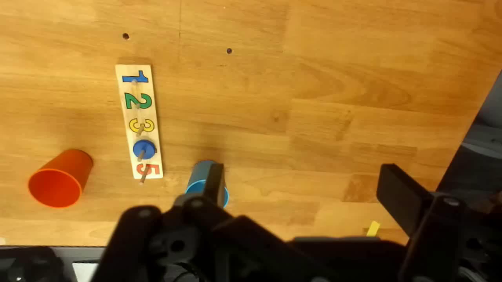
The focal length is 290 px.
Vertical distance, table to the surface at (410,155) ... 0.000 m
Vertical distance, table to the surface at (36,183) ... 0.073 m
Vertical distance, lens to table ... 0.485 m
